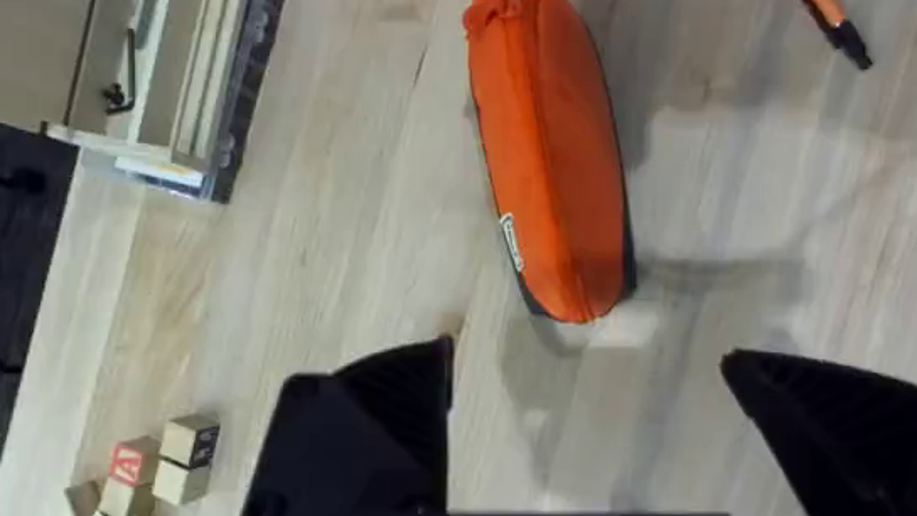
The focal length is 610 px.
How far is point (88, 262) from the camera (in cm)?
56.8
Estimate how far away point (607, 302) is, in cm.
38.2
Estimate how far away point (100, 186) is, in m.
0.567
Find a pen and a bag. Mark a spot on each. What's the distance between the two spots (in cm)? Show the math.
Pen: pixel (840, 21), depth: about 38.4 cm
Bag: pixel (557, 157), depth: about 35.1 cm
Difference across the image: about 20.6 cm
Depth difference = 38.4 - 35.1 = 3.3 cm
Distance = sqrt(difference across the image^2 + depth difference^2) = sqrt(20.6^2 + 3.3^2) = 20.9 cm
